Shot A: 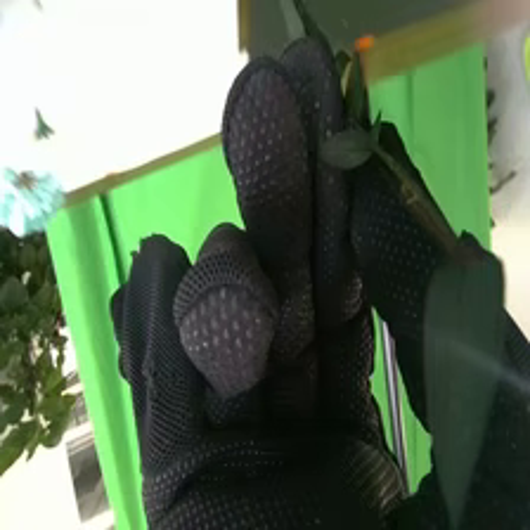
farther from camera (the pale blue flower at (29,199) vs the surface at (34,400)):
the surface at (34,400)
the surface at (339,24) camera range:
0.22 m
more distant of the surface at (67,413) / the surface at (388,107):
the surface at (67,413)
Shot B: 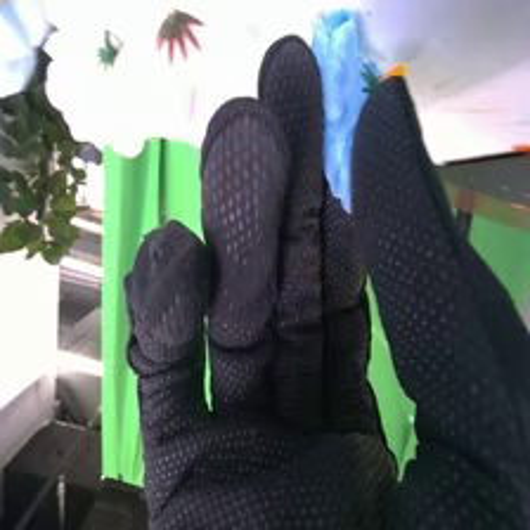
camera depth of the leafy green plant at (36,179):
2.41 m
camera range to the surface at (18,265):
2.61 m
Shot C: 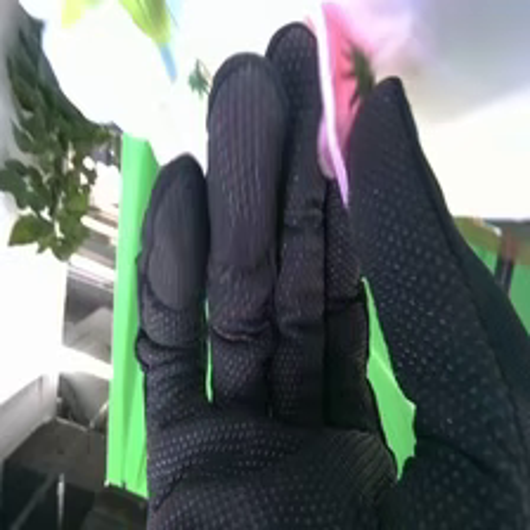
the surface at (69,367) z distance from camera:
3.40 m
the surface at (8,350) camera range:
2.61 m
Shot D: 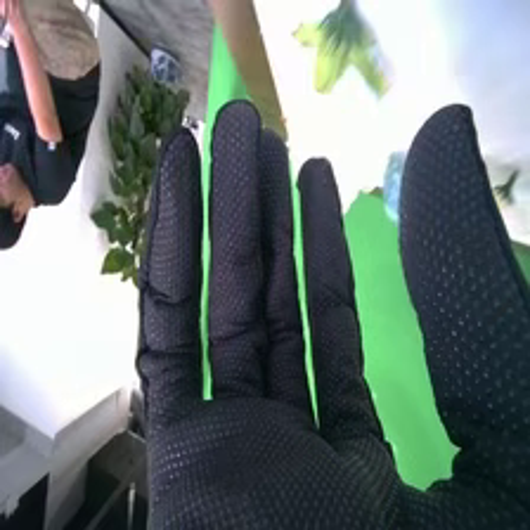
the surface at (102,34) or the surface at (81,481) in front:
the surface at (102,34)
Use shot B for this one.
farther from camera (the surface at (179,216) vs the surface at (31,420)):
the surface at (31,420)
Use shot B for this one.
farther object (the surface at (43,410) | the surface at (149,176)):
the surface at (43,410)
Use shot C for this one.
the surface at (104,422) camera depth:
3.28 m
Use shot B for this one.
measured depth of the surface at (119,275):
1.26 m
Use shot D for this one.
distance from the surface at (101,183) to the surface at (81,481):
1.99 m
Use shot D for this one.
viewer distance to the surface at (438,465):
1.18 m
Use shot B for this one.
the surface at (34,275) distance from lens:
2.83 m
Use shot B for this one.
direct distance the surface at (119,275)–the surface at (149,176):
0.31 m
